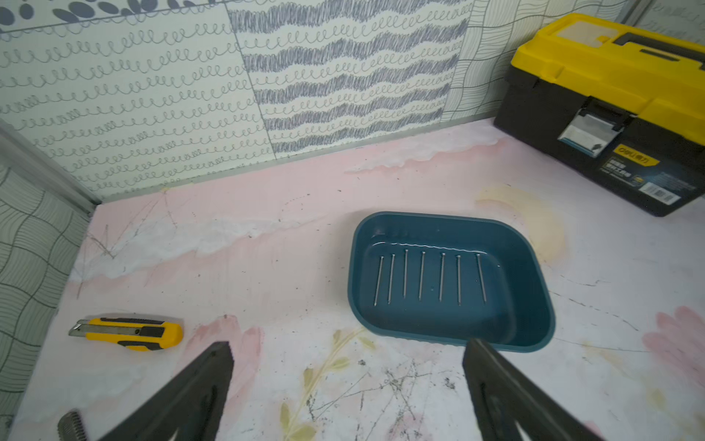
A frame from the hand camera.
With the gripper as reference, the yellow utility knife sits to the left.
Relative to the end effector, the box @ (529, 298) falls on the right.
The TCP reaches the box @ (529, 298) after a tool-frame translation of 253 millimetres to the right, 165 millimetres down and 197 millimetres forward.
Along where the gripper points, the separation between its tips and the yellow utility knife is 174 millimetres.
